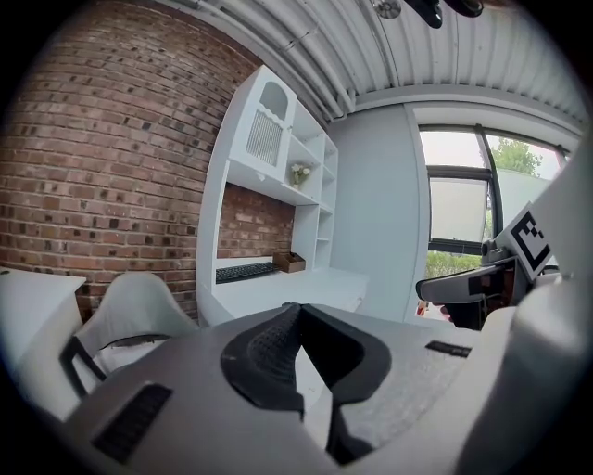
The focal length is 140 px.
the point at (235,166) camera range (centimetres) = 52.1
the point at (269,174) camera distance (centimetres) = 61.2
the point at (382,198) camera range (centimetres) = 123.4
